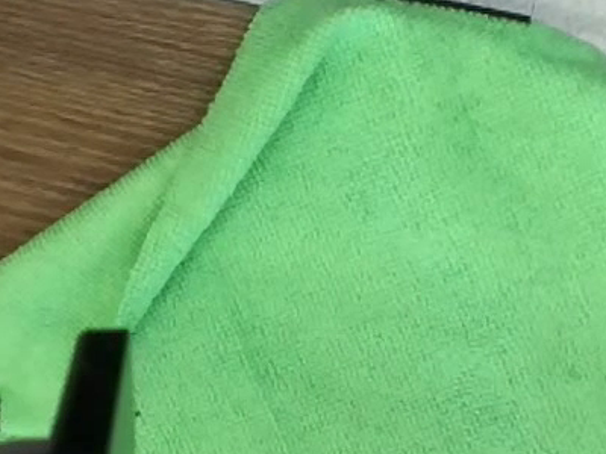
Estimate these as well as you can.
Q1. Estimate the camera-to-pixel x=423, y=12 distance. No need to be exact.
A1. 0.33 m

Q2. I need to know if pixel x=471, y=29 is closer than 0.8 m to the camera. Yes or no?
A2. Yes

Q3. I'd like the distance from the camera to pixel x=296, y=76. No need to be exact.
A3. 0.33 m

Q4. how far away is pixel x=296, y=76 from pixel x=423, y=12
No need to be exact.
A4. 0.04 m

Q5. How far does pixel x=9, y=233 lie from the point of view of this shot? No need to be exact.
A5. 0.37 m

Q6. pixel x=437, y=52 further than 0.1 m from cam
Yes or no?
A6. Yes

